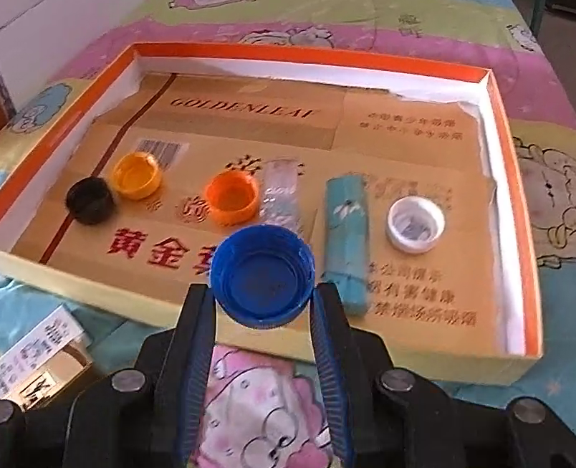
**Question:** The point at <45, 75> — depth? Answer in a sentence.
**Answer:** The point at <45, 75> sits about 38 cm away.

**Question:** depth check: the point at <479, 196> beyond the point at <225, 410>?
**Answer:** yes

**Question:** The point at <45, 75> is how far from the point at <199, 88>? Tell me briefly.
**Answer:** Roughly 19 cm.

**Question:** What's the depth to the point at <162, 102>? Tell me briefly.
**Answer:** 33 cm.

